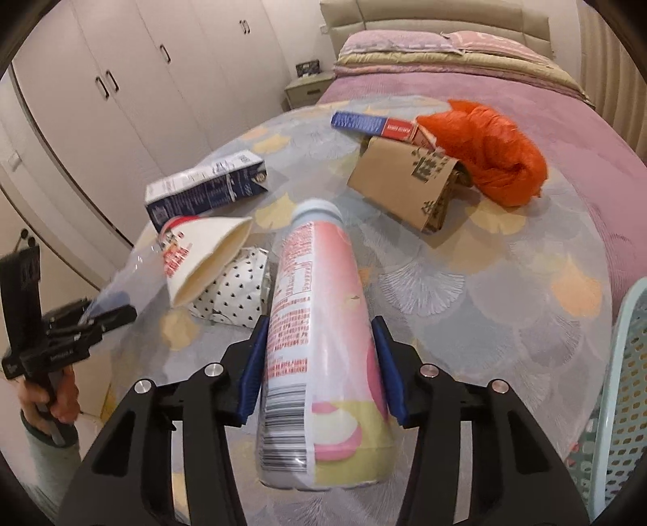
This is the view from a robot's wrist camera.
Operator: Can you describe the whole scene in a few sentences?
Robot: A bedroom holds a table with a patterned cover, on which lie a pink spray-style can, small boxes, paper packaging and a crumpled orange plastic bag. Black gripper jaws reach in from the bottom, and another gripper held by a hand is at the left. A bed with a pink cover and white wardrobes are in the background.
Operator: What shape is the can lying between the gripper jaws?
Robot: The can is cylindrical.
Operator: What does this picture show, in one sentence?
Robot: It shows a gripper's jaws around a pink can on a cluttered table in a bedroom.
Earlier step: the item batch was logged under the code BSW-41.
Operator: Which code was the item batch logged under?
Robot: The item batch was logged under BSW-41.
Operator: Guess how far the dotted white bag at pixel (235,295) is from the lens. Measure in mm. Answer in JSON.
Robot: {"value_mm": 174}
